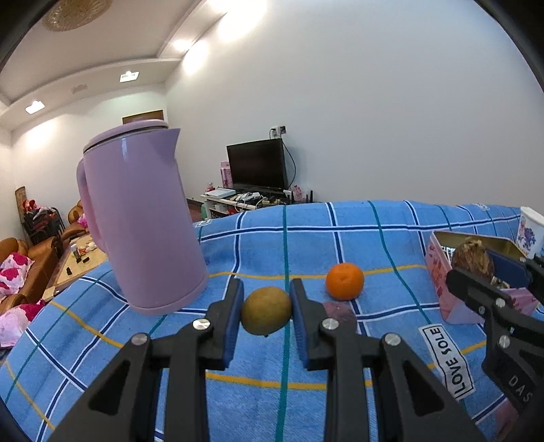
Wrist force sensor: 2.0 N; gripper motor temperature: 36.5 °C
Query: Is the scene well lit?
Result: Yes, the room is bright, with ceiling lights on.
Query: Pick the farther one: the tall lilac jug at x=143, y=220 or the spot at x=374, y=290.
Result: the spot at x=374, y=290
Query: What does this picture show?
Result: A black robot gripper holds a round brownish-yellow object above a table with a blue striped cloth, where a lilac jug, an orange fruit and a box also sit, with a living area behind.
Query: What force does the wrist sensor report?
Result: The wrist force sensor reads 2.0 N.
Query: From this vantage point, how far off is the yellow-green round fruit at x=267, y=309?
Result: approx. 97 mm
